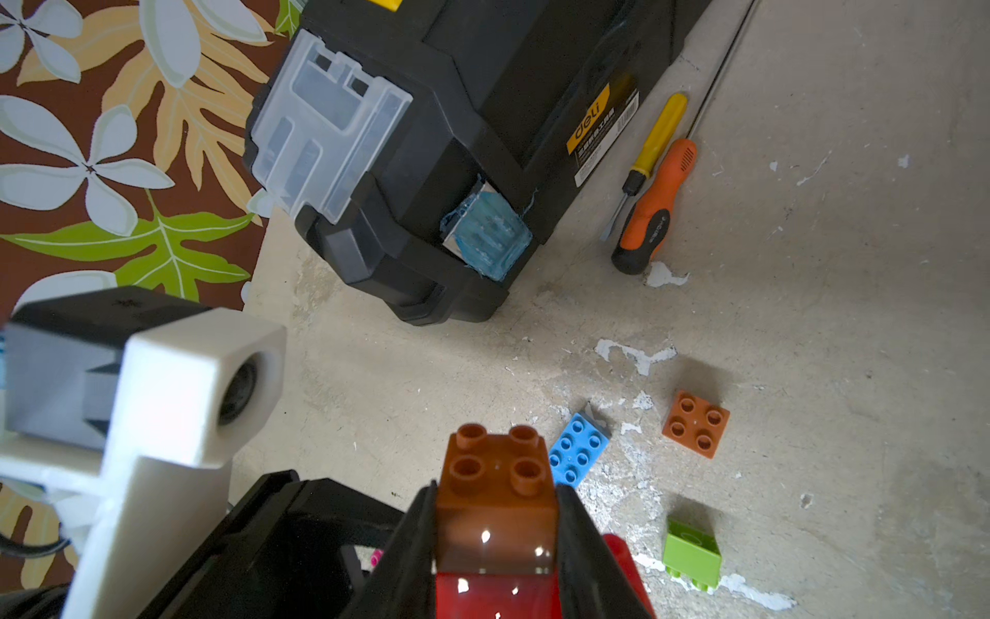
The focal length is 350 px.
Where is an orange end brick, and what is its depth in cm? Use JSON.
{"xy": [496, 499], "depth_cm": 8.7}
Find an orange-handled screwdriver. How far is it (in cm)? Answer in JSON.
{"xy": [647, 224], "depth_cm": 26.9}
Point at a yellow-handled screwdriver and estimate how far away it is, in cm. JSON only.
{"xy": [655, 145], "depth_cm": 29.3}
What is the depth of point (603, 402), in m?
0.29
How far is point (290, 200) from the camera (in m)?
0.22
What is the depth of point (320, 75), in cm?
22.4
